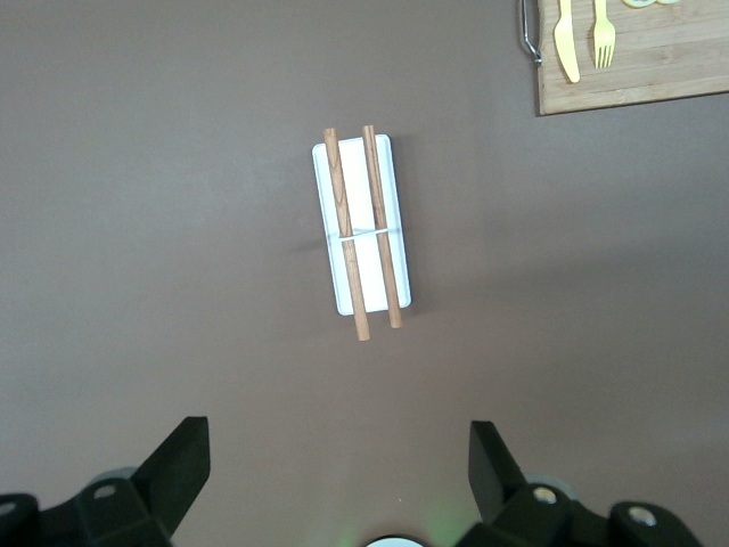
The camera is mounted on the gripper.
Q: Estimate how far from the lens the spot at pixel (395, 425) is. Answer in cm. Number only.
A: 67.6
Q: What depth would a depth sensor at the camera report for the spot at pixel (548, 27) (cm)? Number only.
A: 55.7
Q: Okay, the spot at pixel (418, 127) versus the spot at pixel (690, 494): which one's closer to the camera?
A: spot at pixel (418, 127)
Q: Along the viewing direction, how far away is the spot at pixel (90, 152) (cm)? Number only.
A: 60.4
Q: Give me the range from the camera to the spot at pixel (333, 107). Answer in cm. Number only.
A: 59.0
